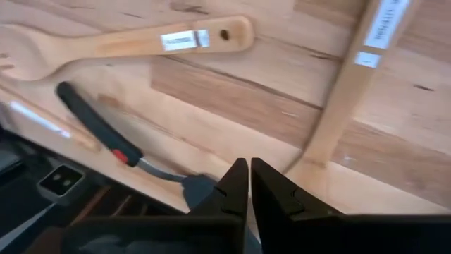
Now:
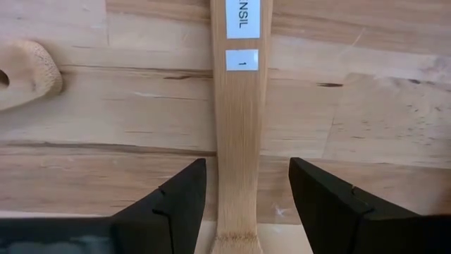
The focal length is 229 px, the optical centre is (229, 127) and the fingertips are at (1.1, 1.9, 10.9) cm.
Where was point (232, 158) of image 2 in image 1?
[333, 115]
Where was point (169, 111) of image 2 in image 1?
[304, 76]
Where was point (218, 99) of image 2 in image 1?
[341, 79]
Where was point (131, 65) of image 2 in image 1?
[294, 42]
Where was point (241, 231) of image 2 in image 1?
[318, 160]
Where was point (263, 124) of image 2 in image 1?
[362, 100]
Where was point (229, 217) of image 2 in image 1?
[315, 149]
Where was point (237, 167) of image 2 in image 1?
[333, 121]
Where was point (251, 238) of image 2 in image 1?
[322, 167]
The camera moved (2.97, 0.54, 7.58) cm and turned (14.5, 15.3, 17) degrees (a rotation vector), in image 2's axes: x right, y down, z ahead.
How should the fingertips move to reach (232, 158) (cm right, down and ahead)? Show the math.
Same point in image 1: (333, 115)
Lens distortion: small
With the camera's turn undone = (333, 115) rotated by (-14.5, -15.3, -17) degrees = (268, 152)
Shift in x = 268 - 232 = 36 px
Pixels from centre = 268 - 229 = 39 px
Depth = (focal length * move right - pixels from centre * move ahead) / shift = (229 * 2.97 - 39 * 7.58) / 36 = (680.13 - 295.62) / 36 = 384.51 / 36 = 10.7 cm
Right of the camera = (x - centre x) * depth / focal length = (232 - 229) * 10.7 / 229 = 0.1 cm
Down from the camera = (y - centre y) * depth / focal length = (158 - 127) * 10.7 / 229 = 1.4 cm
Offset = (right, down, depth) - fingertips = (0.1, 1.4, 10.7) - (1.1, 1.9, 10.9) = (-1.0, -0.5, -0.2) cm
Is that point where the fingertips would close? yes
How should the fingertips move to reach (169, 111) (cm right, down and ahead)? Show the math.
Same point in image 1: (304, 76)
Lens distortion: small
With the camera's turn undone = (304, 76) rotated by (-14.5, -15.3, -17) degrees = (231, 126)
Shift in x = 231 - 169 = 62 px
Pixels from centre = 231 - 229 = 2 px
Depth = (focal length * move right - pixels from centre * move ahead) / shift = (229 * 2.97 - 2 * 7.58) / 62 = (680.13 - 15.16) / 62 = 664.97 / 62 = 10.7 cm
Right of the camera = (x - centre x) * depth / focal length = (169 - 229) * 10.7 / 229 = -2.8 cm
Down from the camera = (y - centre y) * depth / focal length = (111 - 127) * 10.7 / 229 = -0.7 cm
Offset = (right, down, depth) - fingertips = (-2.8, -0.7, 10.7) - (1.1, 1.9, 10.9) = (-3.9, -2.6, -0.2) cm
Is that point where the fingertips would close? no
